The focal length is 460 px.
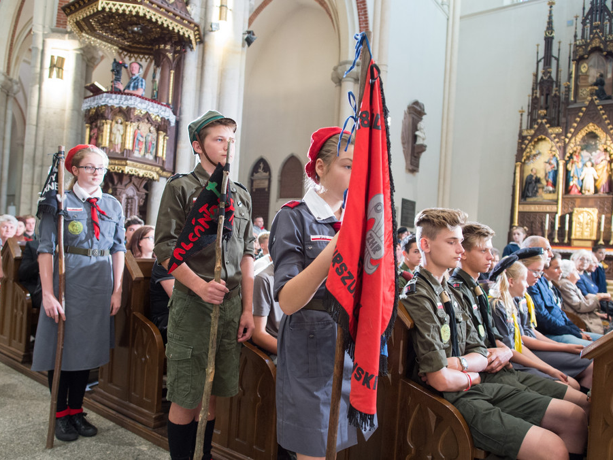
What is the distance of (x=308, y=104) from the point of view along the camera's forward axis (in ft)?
39.7

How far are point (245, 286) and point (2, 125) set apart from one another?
10402 millimetres

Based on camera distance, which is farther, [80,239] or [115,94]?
[115,94]

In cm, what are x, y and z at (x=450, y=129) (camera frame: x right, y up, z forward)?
(400, 280, 1278)

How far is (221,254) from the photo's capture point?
5.75 feet

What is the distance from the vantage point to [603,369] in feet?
5.49

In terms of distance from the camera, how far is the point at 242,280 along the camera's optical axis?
199 cm

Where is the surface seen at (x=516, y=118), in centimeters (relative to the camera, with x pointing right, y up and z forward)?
(577, 307, 1261)

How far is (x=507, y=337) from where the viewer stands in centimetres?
259

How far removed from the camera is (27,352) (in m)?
3.71

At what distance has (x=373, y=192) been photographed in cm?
115

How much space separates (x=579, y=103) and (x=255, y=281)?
1231 centimetres

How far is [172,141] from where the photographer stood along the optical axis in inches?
267

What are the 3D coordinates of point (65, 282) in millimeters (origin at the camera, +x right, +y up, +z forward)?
(-1297, -284, 2477)

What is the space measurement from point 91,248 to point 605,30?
1358 cm

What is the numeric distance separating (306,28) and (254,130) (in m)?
3.09

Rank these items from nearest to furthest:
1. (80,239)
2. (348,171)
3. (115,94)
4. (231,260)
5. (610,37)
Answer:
(348,171), (231,260), (80,239), (115,94), (610,37)

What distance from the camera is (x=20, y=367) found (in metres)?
3.61

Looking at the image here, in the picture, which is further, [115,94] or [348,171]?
[115,94]

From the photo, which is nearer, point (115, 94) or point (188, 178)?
point (188, 178)

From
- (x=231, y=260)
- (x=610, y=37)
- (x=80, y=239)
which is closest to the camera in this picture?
(x=231, y=260)

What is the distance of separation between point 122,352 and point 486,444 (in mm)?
2202

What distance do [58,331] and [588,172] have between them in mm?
12137
